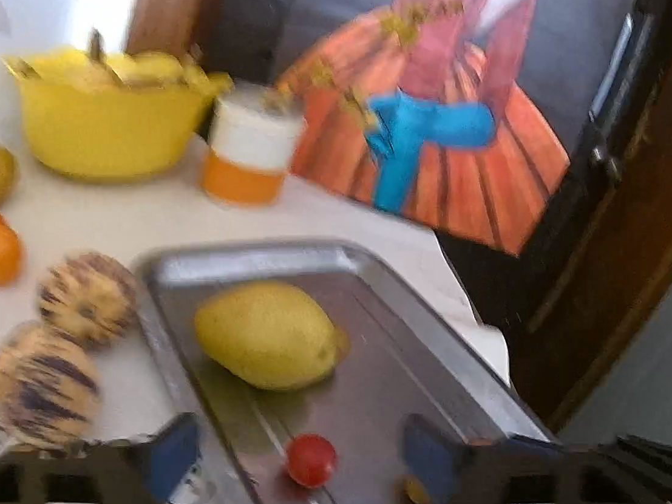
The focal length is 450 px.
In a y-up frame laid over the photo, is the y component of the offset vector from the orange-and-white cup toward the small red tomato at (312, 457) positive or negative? Negative
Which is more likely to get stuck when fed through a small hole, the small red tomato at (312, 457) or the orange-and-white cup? The orange-and-white cup
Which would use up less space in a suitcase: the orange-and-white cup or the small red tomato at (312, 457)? The small red tomato
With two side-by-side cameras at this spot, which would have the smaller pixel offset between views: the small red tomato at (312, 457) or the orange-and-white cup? The orange-and-white cup
